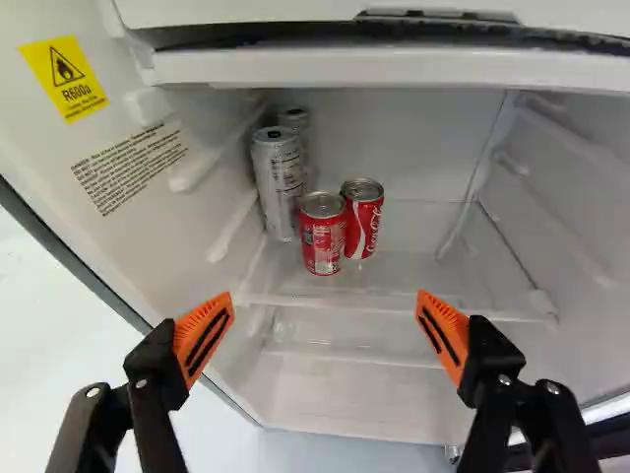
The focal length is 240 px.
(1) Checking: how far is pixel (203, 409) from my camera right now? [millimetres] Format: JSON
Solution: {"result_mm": 538}
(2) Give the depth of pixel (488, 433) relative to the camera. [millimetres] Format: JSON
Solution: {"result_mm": 85}
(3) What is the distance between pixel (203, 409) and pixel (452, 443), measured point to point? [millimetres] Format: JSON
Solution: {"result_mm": 549}
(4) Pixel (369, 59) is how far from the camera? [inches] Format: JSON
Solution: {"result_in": 5.2}
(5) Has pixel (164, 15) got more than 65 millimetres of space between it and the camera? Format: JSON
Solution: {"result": true}
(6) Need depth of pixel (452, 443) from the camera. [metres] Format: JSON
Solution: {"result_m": 0.480}
